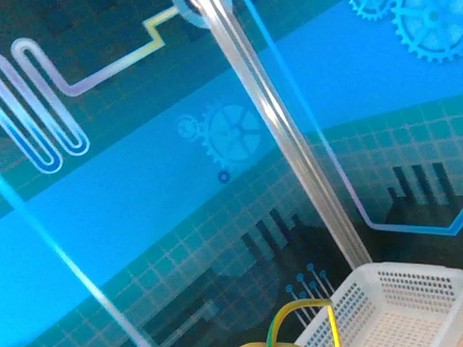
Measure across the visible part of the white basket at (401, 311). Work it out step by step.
Real size ≈ 24.5 cm
Edge pixels: (337, 290), (458, 341)
Size in the image = √((458 - 337)² + (341 - 290)²) = 131 px
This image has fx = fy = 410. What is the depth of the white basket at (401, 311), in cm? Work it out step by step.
Depth = focal length · real size / size in the image = 410 · 24.5 / 131 = 76.7 cm
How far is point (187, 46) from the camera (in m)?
0.793
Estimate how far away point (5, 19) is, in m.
0.639
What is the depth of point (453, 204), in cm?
70.5
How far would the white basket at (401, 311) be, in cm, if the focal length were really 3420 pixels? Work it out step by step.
Depth = focal length · real size / size in the image = 3420 · 24.5 / 131 = 639.6 cm
